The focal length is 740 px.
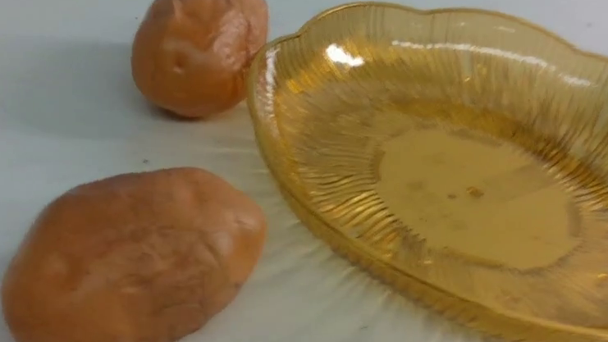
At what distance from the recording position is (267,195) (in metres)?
0.354

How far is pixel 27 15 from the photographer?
0.429 meters

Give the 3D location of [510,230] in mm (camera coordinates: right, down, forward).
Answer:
(99, 29, 370)

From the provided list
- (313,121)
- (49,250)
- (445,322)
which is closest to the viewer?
(49,250)

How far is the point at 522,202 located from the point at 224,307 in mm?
188

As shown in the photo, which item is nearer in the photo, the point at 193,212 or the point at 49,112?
the point at 193,212

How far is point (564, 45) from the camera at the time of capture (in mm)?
441

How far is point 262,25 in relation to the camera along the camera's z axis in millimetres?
385

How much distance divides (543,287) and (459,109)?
0.414 feet

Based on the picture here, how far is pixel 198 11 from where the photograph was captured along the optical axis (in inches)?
13.99

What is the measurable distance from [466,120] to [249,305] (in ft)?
0.629

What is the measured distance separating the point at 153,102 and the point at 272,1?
0.575 ft

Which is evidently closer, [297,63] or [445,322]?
[445,322]

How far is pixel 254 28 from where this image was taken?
376 millimetres

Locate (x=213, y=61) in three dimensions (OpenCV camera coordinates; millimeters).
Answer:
(-43, -52, 352)

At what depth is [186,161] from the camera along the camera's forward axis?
361mm

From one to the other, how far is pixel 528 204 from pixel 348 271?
114 mm

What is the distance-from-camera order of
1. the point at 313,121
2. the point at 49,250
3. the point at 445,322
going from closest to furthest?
the point at 49,250, the point at 445,322, the point at 313,121

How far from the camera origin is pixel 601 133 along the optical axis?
431mm

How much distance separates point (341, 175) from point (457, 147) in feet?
0.260

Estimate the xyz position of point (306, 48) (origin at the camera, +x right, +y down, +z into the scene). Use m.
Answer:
(0.001, -0.064, 0.397)

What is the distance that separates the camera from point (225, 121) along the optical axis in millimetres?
393

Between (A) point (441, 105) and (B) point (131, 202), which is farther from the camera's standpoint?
(A) point (441, 105)
